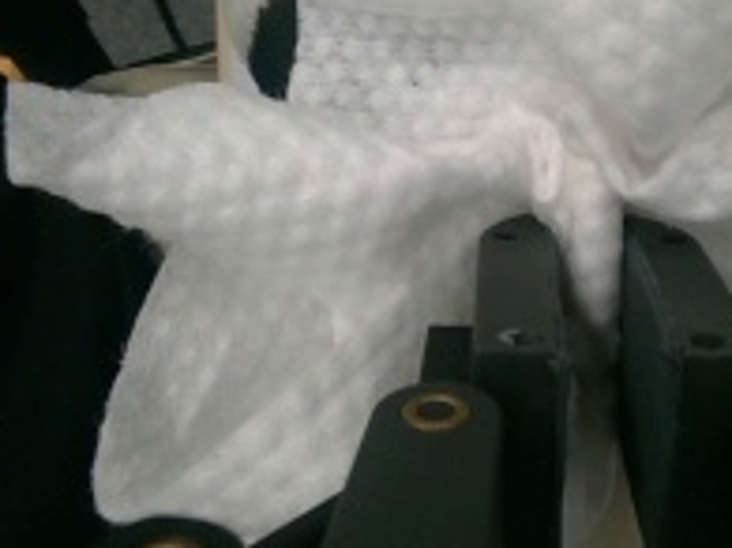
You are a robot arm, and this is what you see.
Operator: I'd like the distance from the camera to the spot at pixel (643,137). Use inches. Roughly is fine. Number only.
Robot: 4
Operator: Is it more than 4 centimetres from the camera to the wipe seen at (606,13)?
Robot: Yes.
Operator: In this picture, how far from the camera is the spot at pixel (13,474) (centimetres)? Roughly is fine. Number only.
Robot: 31
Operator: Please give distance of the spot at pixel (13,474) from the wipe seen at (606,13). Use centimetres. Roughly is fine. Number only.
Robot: 29
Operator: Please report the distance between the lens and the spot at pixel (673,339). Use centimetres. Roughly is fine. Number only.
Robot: 7
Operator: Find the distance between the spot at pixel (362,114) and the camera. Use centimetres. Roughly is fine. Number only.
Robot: 12
